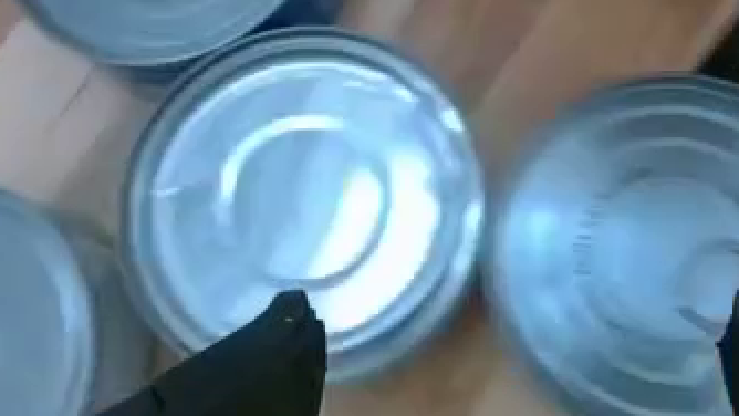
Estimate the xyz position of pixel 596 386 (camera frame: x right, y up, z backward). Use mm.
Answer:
(50, -39, -153)

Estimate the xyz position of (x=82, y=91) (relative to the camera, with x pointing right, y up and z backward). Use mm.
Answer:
(-84, 35, -224)

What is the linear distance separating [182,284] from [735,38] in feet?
0.536

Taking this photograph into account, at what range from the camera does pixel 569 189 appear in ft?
0.539

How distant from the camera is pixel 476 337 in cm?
19.1

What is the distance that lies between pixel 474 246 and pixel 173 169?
7.3cm

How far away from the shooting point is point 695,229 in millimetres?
160

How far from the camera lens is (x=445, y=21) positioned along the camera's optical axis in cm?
21.0

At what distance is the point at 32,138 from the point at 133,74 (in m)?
0.048

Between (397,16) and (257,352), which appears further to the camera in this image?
(397,16)

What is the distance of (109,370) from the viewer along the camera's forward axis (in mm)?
178

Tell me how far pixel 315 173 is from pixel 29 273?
0.231ft

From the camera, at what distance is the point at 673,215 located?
16.1 centimetres

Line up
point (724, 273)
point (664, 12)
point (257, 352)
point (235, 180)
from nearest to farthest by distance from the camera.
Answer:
point (257, 352)
point (724, 273)
point (235, 180)
point (664, 12)

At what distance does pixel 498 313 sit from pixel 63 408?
0.101 m

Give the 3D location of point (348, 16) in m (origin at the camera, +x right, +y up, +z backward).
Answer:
(-0.006, 0.057, -0.216)

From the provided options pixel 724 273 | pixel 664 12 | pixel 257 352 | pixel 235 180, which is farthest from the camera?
pixel 664 12

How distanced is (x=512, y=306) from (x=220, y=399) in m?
0.099

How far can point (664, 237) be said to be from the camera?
0.160 meters

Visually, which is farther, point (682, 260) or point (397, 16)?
point (397, 16)

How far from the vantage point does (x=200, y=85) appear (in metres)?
0.183

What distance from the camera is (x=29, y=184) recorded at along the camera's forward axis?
8.59 inches

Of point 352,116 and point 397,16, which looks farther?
point 397,16
